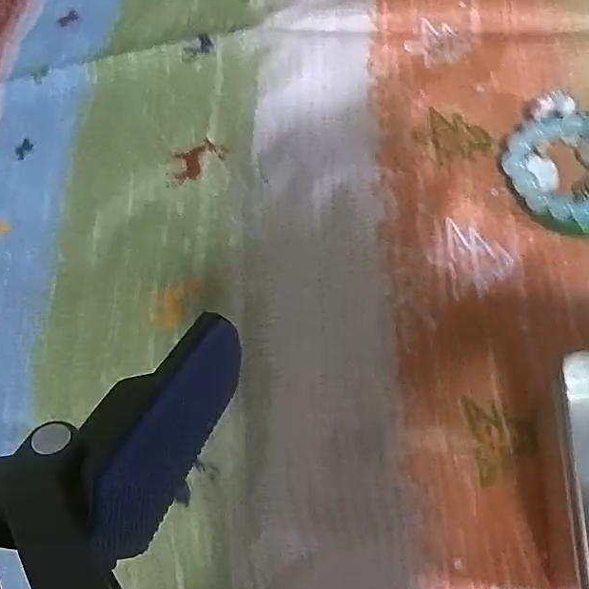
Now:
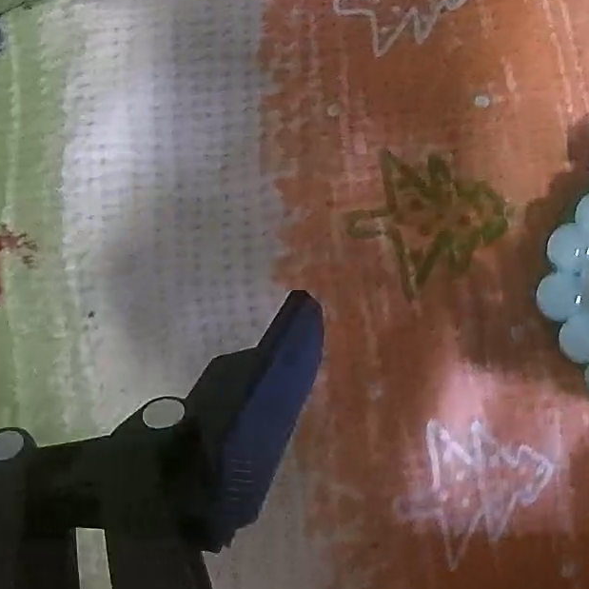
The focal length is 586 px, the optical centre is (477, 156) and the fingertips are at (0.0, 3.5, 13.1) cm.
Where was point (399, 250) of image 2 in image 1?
[437, 148]
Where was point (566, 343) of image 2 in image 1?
[520, 191]
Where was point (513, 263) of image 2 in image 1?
[493, 160]
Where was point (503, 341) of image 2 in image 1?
[487, 194]
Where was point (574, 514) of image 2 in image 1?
[525, 288]
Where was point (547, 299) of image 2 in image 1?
[510, 169]
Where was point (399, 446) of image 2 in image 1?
[432, 229]
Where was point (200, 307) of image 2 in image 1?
[332, 174]
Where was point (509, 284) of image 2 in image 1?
[491, 169]
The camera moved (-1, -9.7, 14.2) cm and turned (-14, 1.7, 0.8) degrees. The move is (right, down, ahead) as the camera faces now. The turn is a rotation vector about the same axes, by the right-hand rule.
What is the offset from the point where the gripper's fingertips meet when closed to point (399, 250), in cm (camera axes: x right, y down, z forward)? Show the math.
Same point in image 1: (437, 148)
Lens distortion: small
With the camera's turn undone = (437, 148) rotated by (14, -1.7, -0.8) degrees = (417, 2)
Disparity in y = 2 - 250 = -248 px
Pixels from centre = 2 - 156 = -154 px
Depth = (focal length * move down - pixels from centre * move ahead) / disparity = (586 * (-9.7) - (-154) * 14.2) / (-248) = (-5684.2 - (-2186.8)) / (-248) = -3497.4 / (-248) = 14.1 cm
Right of the camera = (x - centre x) * depth / focal length = (399 - 477) * 14.1 / 586 = -1.9 cm
Down from the camera = (y - centre y) * depth / focal length = (250 - 156) * 14.1 / 586 = 2.3 cm
Offset = (right, down, depth) - fingertips = (-1.9, 2.3, 14.1) - (0.0, 3.5, 13.1) = (-1.9, -1.2, 1.0) cm
Is that point where the fingertips would close? maybe
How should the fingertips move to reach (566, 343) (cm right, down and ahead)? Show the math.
Same point in image 1: (520, 191)
Lens distortion: small
With the camera's turn undone = (520, 191) rotated by (14, -1.7, -0.8) degrees = (502, 46)
Disparity in y = 46 - 343 = -297 px
Pixels from centre = 46 - 156 = -110 px
Depth = (focal length * move down - pixels from centre * move ahead) / disparity = (586 * (-9.7) - (-110) * 14.2) / (-297) = (-5684.2 - (-1562)) / (-297) = -4122.2 / (-297) = 13.9 cm
Right of the camera: about 2.2 cm
Down from the camera: about 4.6 cm
Offset = (right, down, depth) - fingertips = (2.2, 4.6, 13.9) - (0.0, 3.5, 13.1) = (2.2, 1.1, 0.8) cm
Is that point where the fingertips would close? maybe
